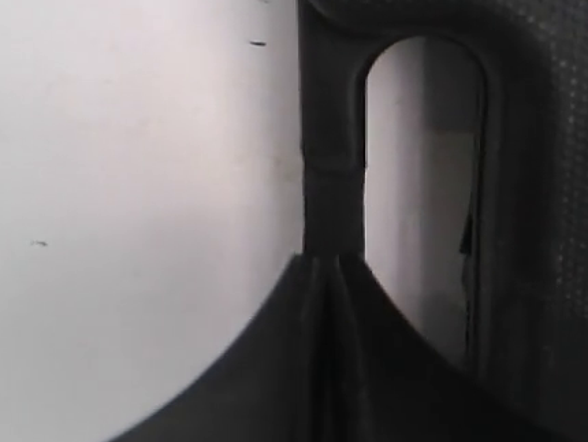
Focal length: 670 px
Which is closer: the surface at (x=350, y=335), the surface at (x=491, y=73)?
surface at (x=350, y=335)
Looking at this photo, what's the depth of the surface at (x=583, y=245), in inches? Digits only.
4.8
I want to know how far the surface at (x=54, y=341) is from the camera. Give it in inches. Digits only.
8.3
The surface at (x=279, y=41) — depth, in inches? Digits only.
6.8
